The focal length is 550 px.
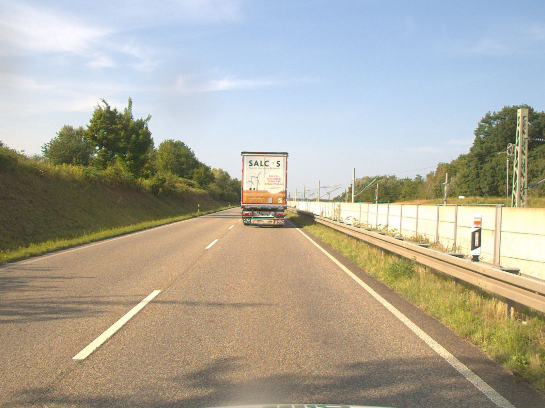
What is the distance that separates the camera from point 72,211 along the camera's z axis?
27.2 meters

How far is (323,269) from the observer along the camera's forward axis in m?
12.2

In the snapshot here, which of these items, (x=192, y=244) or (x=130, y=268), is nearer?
(x=130, y=268)

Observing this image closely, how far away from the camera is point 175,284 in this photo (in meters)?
9.82

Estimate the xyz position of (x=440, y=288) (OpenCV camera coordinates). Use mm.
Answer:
(2722, 1314, 8914)

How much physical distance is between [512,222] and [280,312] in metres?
18.3

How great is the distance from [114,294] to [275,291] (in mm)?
2573

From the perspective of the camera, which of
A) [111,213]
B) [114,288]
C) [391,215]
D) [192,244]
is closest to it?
[114,288]

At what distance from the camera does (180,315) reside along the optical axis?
719cm

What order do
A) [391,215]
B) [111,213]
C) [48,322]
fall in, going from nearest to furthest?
[48,322]
[111,213]
[391,215]

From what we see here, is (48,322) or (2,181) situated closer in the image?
(48,322)

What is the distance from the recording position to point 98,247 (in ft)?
55.2

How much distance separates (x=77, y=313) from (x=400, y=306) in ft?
14.6

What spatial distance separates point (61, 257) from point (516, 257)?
57.8 ft

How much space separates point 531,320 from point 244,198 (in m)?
23.6

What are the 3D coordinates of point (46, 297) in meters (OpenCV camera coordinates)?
(-3.41, 1.35, 8.33)

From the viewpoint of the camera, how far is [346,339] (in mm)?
6028

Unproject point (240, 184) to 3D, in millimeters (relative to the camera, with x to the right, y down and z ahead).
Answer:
(-1680, -1024, 29462)

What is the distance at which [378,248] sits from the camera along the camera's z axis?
15584 mm

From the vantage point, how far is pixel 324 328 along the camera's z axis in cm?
653

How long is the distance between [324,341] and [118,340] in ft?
7.31

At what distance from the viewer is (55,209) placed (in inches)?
1011

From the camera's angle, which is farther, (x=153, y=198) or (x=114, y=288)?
(x=153, y=198)
